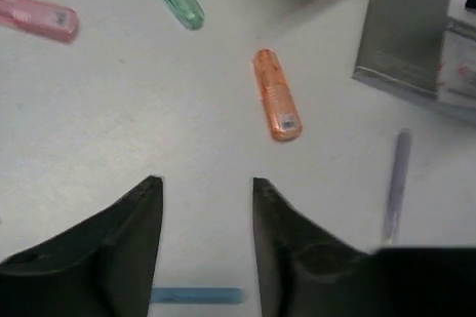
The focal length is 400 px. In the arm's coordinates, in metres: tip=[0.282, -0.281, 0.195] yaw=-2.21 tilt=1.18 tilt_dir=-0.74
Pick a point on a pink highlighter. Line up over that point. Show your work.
Pink highlighter: pixel (24, 15)
Where the gripper would land: (159, 224)
Offset right in the picture ≈ -0.120 m
Offset up in the picture ≈ 0.164 m
Picture right, in the arm's axes = (cos(yaw), sin(yaw)) = (cos(-2.21), sin(-2.21)) = (-0.597, -0.803)
Picture up, in the arm's axes = (-sin(yaw), cos(yaw)) = (0.803, -0.597)
Move = offset right * picture right + offset up * picture up = -0.120 * (-0.597, -0.803) + 0.164 * (0.803, -0.597) = (0.203, -0.002) m
Target = tip + move = (0.282, -0.281) + (0.203, -0.002) = (0.485, -0.283) m
Length of the move = sqrt(0.203^2 + (-0.002)^2) = 0.203 m
Already lined up (within 0.02 m)? 0.203 >= 0.02, so no
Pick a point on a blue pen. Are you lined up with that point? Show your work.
Blue pen: pixel (198, 296)
Where the gripper would land: (159, 224)
Offset right in the picture ≈ 0.032 m
Offset up in the picture ≈ -0.055 m
Picture right, in the arm's axes = (cos(yaw), sin(yaw)) = (cos(-2.21), sin(-2.21)) = (-0.597, -0.803)
Picture up, in the arm's axes = (-sin(yaw), cos(yaw)) = (0.803, -0.597)
Move = offset right * picture right + offset up * picture up = 0.032 * (-0.597, -0.803) + (-0.055) * (0.803, -0.597) = (-0.063, 0.007) m
Target = tip + move = (0.282, -0.281) + (-0.063, 0.007) = (0.219, -0.274) m
Length of the move = sqrt((-0.063)^2 + 0.007^2) = 0.063 m
Lined up (within 0.02 m)? 0.063 >= 0.02, so no
